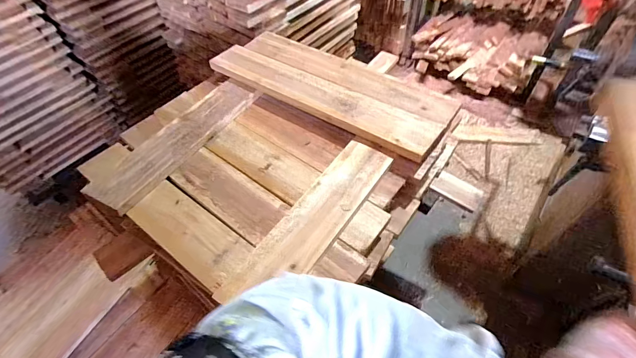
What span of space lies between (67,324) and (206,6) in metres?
1.070

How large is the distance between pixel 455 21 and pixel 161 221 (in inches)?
72.80

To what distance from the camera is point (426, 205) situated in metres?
1.491

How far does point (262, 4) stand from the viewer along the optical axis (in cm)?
82.2

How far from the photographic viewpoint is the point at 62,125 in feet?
4.703

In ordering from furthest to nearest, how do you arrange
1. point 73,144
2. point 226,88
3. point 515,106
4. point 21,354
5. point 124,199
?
1. point 515,106
2. point 73,144
3. point 21,354
4. point 226,88
5. point 124,199

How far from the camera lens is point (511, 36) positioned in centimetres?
173.2

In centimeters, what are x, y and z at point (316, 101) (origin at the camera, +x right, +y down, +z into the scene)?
(-0.3, -14.1, 59.9)

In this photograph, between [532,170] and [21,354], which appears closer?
[21,354]

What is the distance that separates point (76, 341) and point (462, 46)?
1.943 m

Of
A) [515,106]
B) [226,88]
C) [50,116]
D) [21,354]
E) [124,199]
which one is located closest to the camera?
[124,199]

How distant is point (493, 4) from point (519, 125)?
2.087 ft

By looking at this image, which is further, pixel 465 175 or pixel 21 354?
pixel 465 175

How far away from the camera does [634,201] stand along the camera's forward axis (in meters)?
0.288

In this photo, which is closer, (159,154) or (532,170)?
(159,154)

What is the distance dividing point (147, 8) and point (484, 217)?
5.457 feet

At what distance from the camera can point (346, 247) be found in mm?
465

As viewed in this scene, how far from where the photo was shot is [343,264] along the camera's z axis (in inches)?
17.65

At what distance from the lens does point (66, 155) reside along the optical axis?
1576 mm

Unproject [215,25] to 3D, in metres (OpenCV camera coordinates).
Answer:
(-0.295, -0.441, 0.950)

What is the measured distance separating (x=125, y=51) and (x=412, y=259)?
4.686 ft

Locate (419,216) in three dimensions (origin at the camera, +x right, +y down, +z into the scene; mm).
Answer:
(451, 168, 1472)

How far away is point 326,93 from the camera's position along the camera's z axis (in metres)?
0.614
